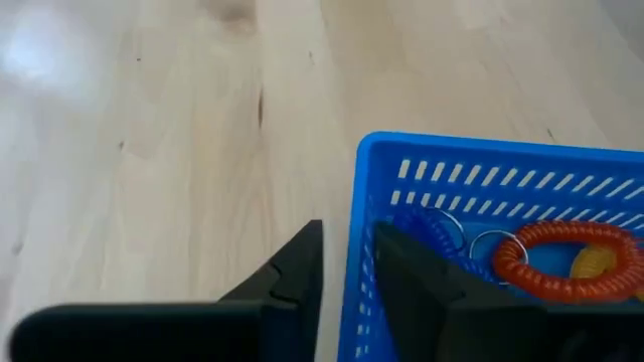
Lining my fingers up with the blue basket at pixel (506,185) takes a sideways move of 7 centimeters right.
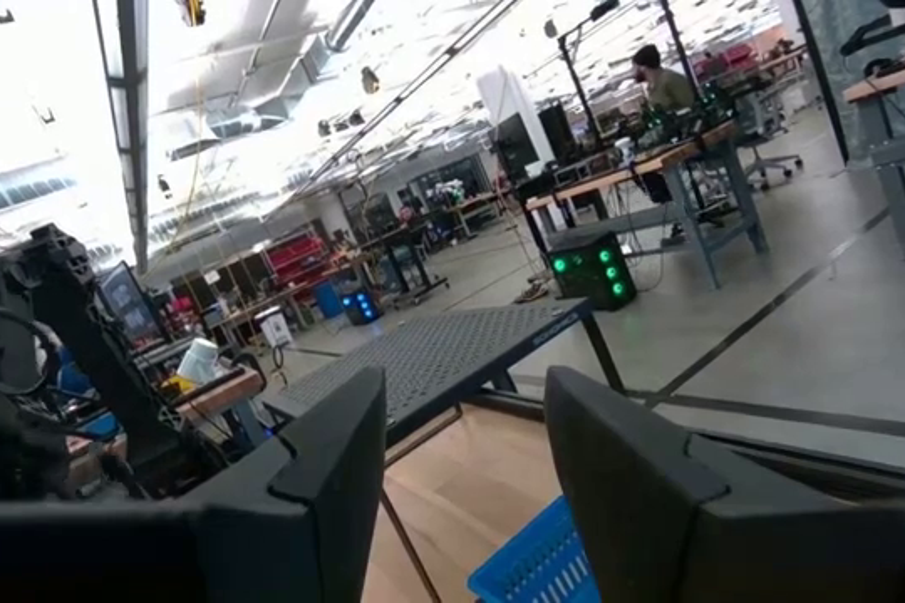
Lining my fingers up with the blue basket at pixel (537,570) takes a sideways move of 6 centimeters right.
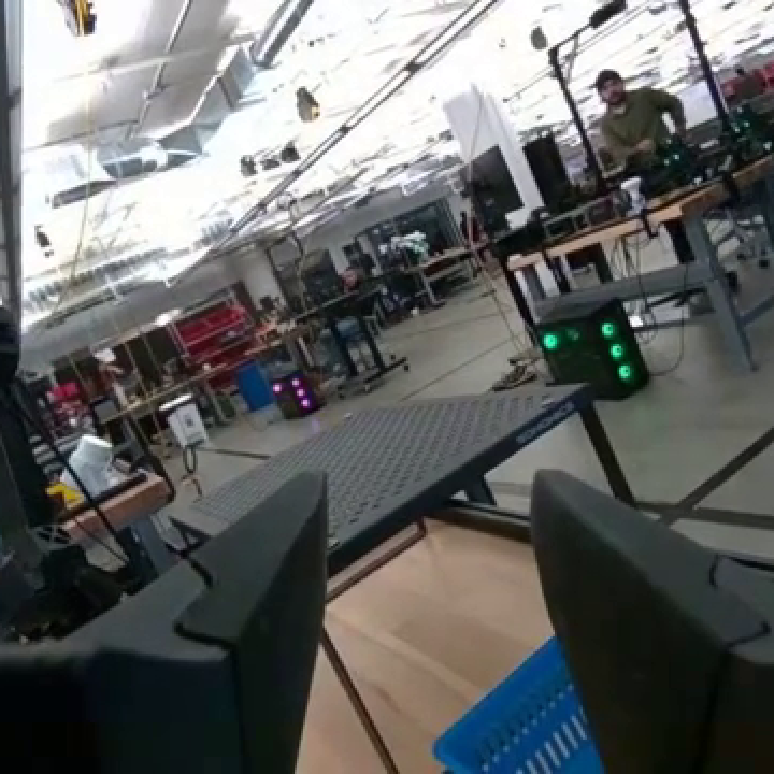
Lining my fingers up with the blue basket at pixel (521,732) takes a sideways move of 6 centimeters right.
